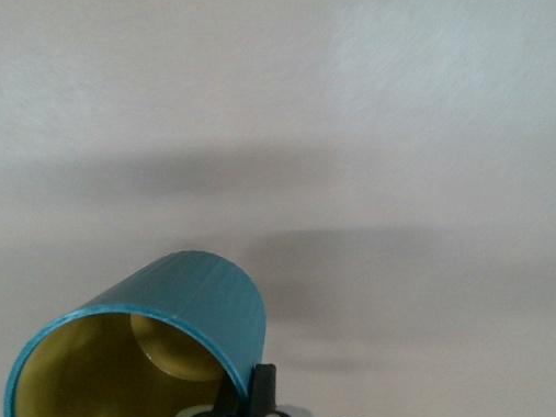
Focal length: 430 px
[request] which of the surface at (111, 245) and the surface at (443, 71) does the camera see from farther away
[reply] Farther: the surface at (111, 245)
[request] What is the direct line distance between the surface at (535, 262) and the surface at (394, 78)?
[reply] Looks like 0.147 m.
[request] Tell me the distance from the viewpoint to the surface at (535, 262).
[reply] About 0.266 m from the camera.
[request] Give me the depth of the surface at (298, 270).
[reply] It's 0.284 m away.
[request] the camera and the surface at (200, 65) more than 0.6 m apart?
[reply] nope
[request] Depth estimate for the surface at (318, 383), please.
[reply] Maybe 0.300 m.
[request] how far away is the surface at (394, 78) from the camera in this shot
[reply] Approximately 0.252 m.
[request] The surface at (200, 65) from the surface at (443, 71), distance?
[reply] Around 0.144 m, point to point.
